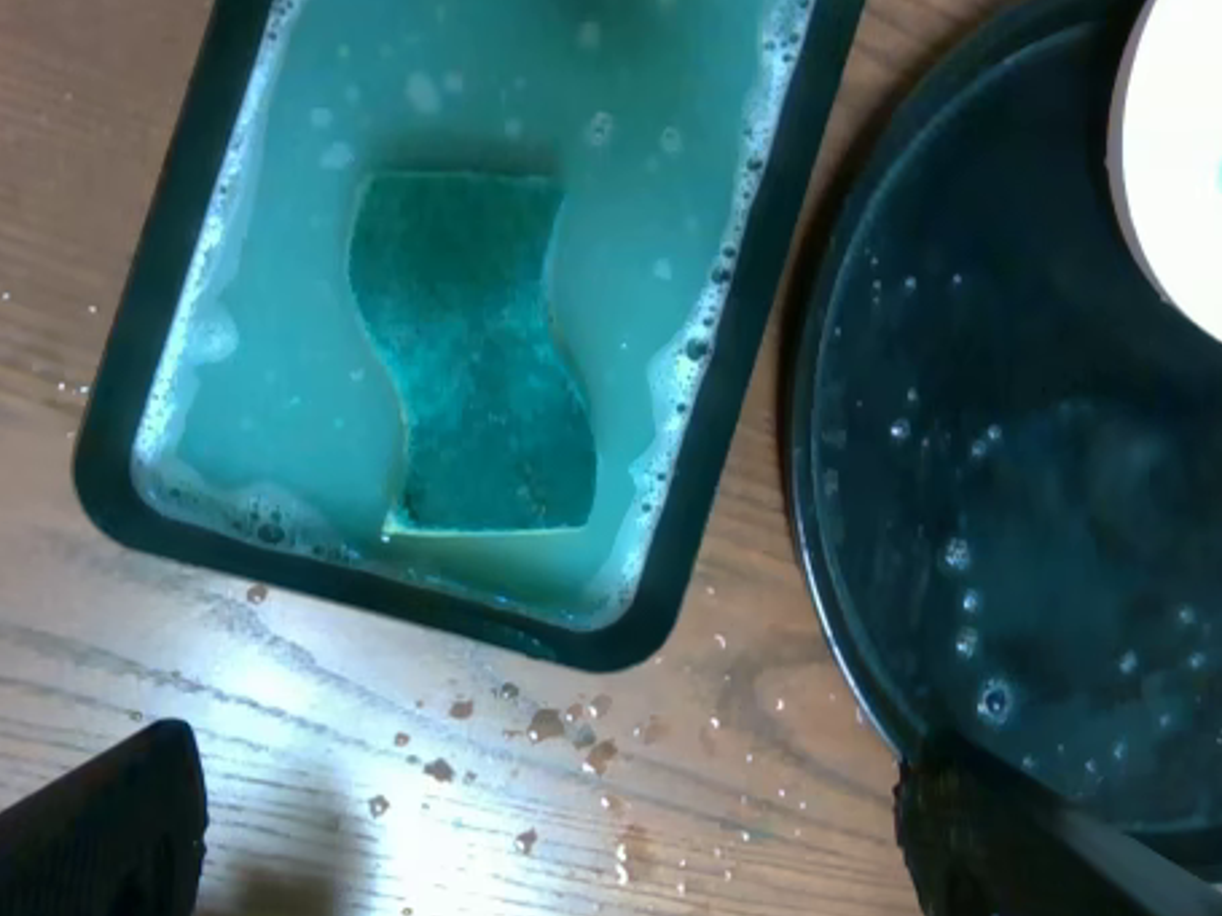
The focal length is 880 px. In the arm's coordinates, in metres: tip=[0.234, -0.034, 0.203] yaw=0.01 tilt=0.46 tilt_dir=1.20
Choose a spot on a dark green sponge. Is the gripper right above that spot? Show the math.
Dark green sponge: pixel (455, 229)
Spot straight below the gripper: (438, 544)
Gap right in the picture ≈ 0.004 m
Gap up in the picture ≈ 0.108 m
Picture right, in the arm's axes = (cos(yaw), sin(yaw)) = (cos(0.01), sin(0.01)) = (1.000, 0.010)
Picture up, in the arm's axes = (-sin(yaw), cos(yaw)) = (-0.010, 1.000)
Move = gap right × picture right + gap up × picture up = 0.004 × (1.000, 0.010) + 0.108 × (-0.010, 1.000) = (0.003, 0.108) m
Goal = tip + move = (0.234, -0.034) + (0.003, 0.108) = (0.237, 0.074) m
Length of the move = √(0.003² + 0.108²) = 0.108 m
Lined up (within 0.02 m)? 0.108 ≥ 0.02, so no
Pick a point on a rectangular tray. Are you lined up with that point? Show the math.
Rectangular tray: pixel (611, 648)
Spot straight below the gripper: (438, 544)
Gap right in the picture ≈ 0.062 m
Gap up in the picture ≈ -0.039 m
Picture right, in the arm's axes = (cos(yaw), sin(yaw)) = (cos(0.01), sin(0.01)) = (1.000, 0.010)
Picture up, in the arm's axes = (-sin(yaw), cos(yaw)) = (-0.010, 1.000)
Move = gap right × picture right + gap up × picture up = 0.062 × (1.000, 0.010) + (-0.039) × (-0.010, 1.000) = (0.062, -0.038) m
Goal = tip + move = (0.234, -0.034) + (0.062, -0.038) = (0.296, -0.072) m
Length of the move = √(0.062² + (-0.038)²) = 0.073 m
Lined up (within 0.02 m)? 0.073 ≥ 0.02, so no
